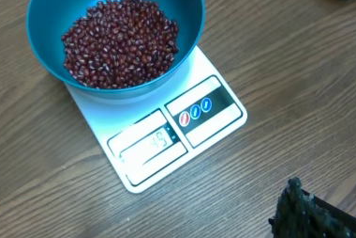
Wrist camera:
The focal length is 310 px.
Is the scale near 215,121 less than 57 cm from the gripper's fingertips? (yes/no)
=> yes
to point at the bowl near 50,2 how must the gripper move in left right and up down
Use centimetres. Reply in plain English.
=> Adjust 9.0 cm to the left and 1.8 cm up.
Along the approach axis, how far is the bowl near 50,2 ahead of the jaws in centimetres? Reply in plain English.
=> 25.2 cm in the pointing direction.
